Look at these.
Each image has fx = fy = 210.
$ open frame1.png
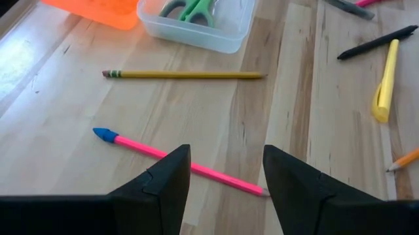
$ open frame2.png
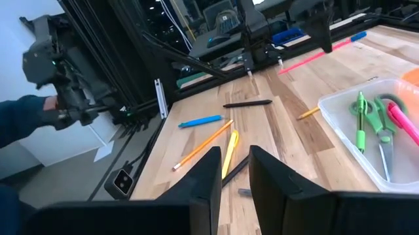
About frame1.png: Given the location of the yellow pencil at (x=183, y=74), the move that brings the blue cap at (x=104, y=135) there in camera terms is 70 millimeters right, 67 millimeters up and 42 millimeters forward.
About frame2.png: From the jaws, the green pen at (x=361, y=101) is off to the right as seen in the photo.
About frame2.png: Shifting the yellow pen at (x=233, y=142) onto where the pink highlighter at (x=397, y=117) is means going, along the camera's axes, 229 millimeters right, 53 millimeters up and 136 millimeters back.
